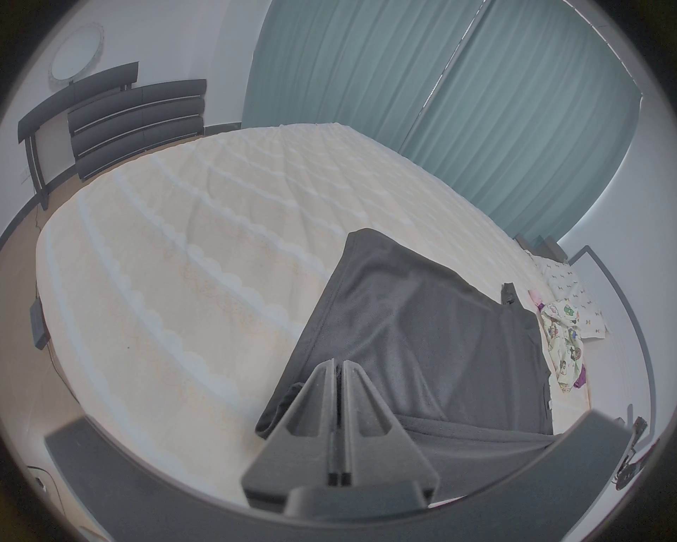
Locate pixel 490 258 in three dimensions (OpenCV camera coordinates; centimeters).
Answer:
(49.3, -4.0, 48.4)

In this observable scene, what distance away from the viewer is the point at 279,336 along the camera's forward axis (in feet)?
0.51

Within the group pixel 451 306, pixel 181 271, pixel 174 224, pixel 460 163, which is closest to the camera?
pixel 181 271

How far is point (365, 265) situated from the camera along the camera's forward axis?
0.750 feet

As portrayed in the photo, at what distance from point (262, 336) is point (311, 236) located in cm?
14.2

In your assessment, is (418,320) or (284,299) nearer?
(284,299)

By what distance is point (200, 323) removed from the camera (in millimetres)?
132

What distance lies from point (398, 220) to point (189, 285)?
0.37 metres

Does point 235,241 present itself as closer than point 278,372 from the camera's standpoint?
No

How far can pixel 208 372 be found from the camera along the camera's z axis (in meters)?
0.11

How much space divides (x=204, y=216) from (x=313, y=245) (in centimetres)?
15.1

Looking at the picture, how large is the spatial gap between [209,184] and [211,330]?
243 millimetres

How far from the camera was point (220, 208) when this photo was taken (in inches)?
8.66

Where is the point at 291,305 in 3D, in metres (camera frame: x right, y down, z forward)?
(-0.046, 0.034, 0.176)

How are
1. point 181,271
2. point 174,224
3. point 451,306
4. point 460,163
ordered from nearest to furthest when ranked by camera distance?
point 181,271 < point 174,224 < point 451,306 < point 460,163

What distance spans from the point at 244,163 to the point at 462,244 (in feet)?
1.86

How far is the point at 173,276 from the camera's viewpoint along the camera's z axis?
143 millimetres

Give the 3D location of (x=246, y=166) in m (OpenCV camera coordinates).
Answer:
(-0.180, -0.209, 0.312)

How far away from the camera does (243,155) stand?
0.33 m

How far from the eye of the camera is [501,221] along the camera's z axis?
1223mm

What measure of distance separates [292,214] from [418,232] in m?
0.25

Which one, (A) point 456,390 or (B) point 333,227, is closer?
(A) point 456,390

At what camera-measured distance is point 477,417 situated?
0.504ft
